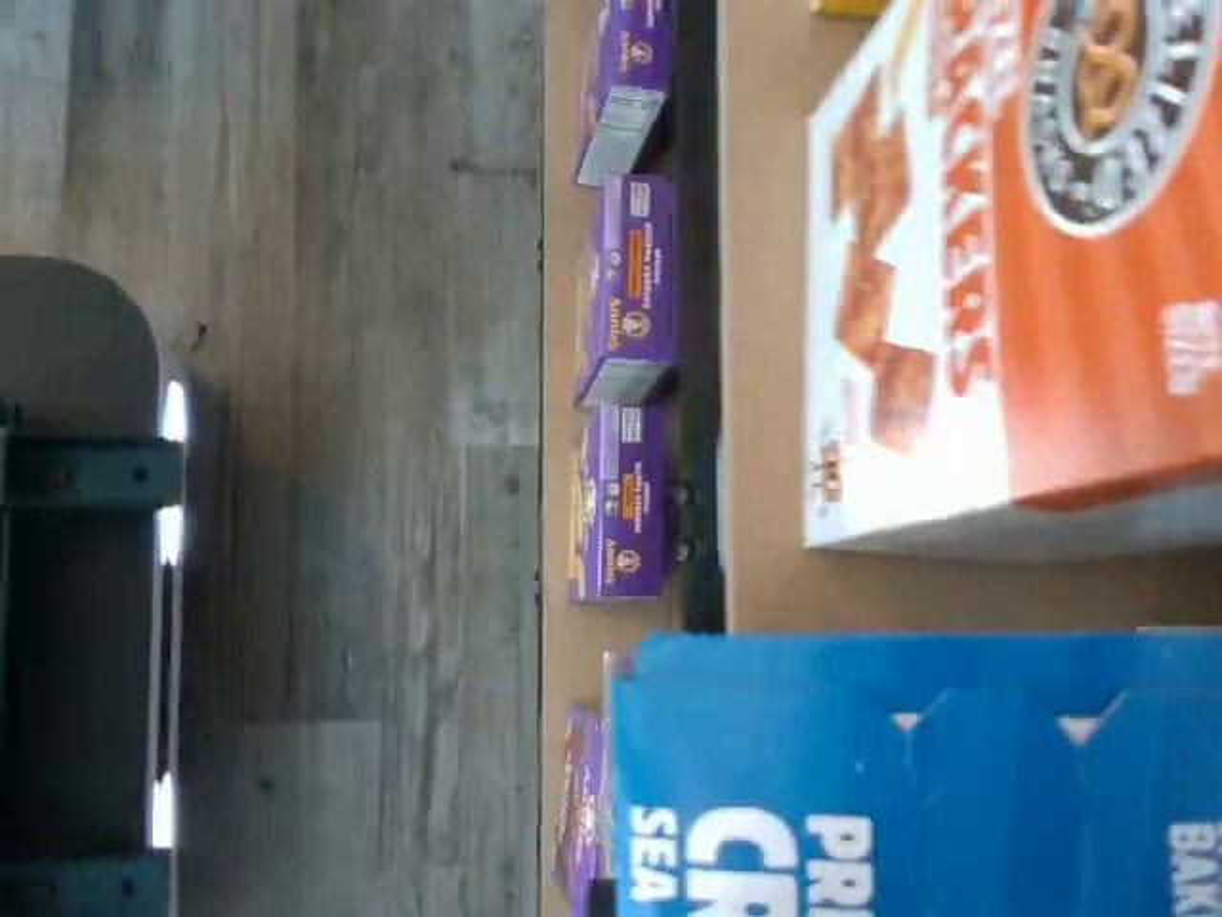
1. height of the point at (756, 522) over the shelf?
0 mm
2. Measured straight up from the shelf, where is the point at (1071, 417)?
156 mm
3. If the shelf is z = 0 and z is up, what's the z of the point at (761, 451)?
0 mm
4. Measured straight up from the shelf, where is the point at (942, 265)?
107 mm
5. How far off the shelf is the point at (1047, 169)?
153 mm
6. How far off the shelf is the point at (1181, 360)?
186 mm
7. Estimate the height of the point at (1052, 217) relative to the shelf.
153 mm
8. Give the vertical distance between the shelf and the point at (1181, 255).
188 mm
